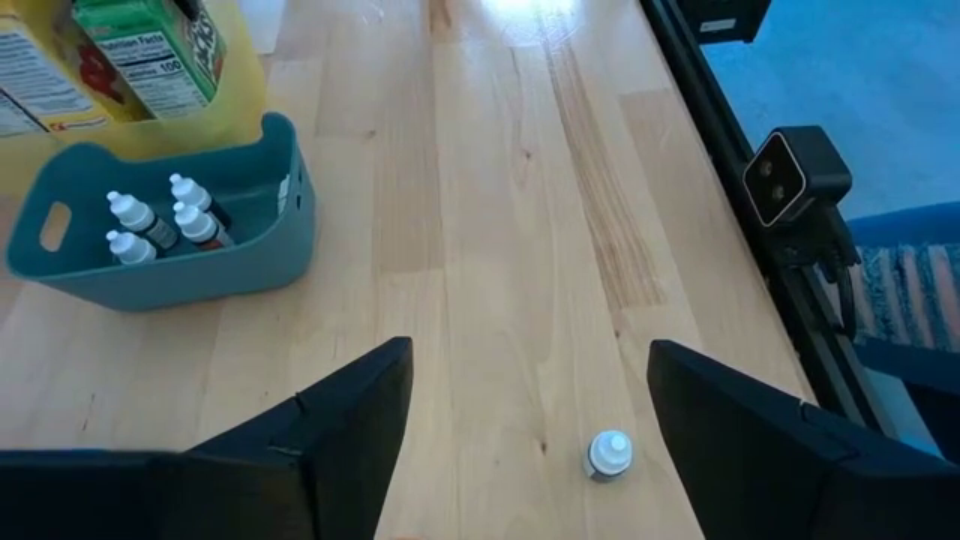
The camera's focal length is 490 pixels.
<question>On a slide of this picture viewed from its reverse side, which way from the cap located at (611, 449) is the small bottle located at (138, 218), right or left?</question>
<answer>Right</answer>
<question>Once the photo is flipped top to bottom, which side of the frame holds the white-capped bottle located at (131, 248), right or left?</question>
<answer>Left</answer>
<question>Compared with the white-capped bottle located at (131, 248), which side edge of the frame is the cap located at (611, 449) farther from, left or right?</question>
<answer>Left</answer>
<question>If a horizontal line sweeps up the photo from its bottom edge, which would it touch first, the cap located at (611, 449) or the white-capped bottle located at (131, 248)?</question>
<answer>The cap</answer>
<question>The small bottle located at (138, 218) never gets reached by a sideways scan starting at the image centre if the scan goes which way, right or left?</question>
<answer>Right</answer>
